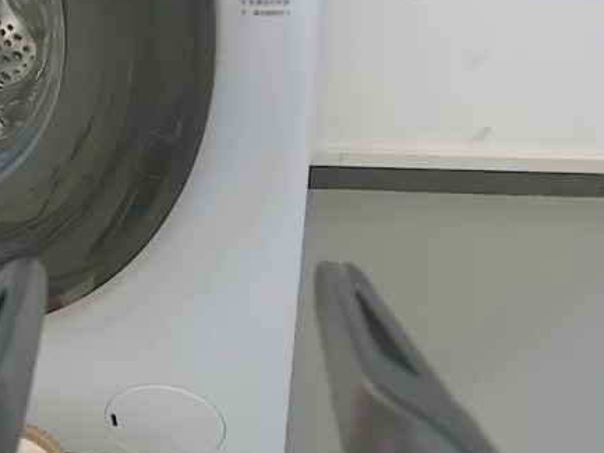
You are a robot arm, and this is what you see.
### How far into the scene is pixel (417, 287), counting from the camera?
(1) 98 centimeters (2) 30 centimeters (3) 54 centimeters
(1) 98 centimeters

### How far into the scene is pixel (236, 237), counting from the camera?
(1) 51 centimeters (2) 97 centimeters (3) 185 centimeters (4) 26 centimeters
(1) 51 centimeters

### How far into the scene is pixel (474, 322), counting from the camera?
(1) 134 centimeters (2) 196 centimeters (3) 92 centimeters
(3) 92 centimeters

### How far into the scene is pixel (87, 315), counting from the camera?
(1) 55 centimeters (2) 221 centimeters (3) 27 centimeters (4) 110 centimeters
(1) 55 centimeters

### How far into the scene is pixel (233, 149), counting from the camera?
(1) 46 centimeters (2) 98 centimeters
(1) 46 centimeters

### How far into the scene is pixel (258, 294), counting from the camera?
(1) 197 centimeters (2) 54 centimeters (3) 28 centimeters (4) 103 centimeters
(2) 54 centimeters

